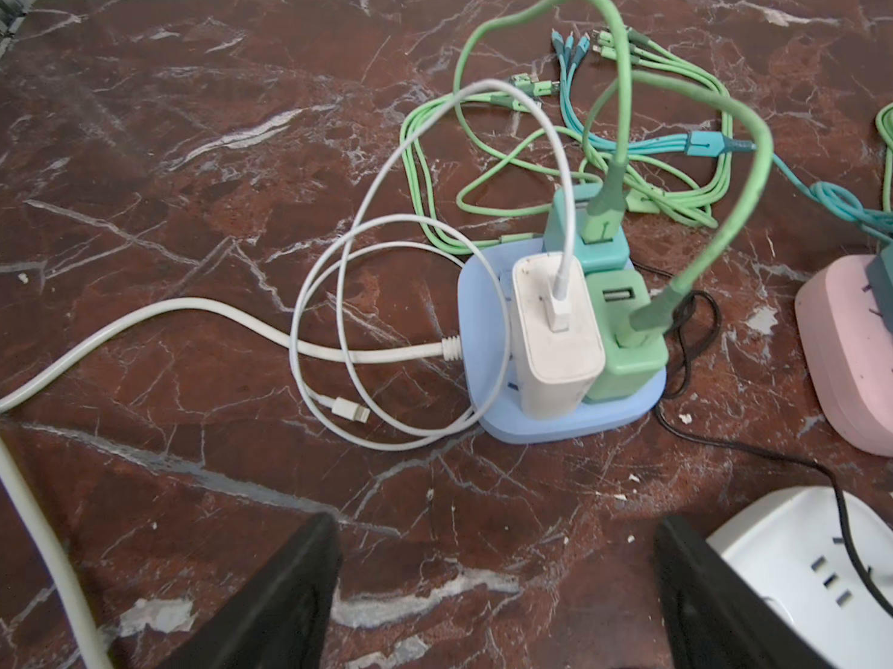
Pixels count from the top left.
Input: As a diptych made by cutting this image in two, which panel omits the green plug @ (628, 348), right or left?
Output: Left.
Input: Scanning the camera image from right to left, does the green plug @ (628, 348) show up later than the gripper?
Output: No.
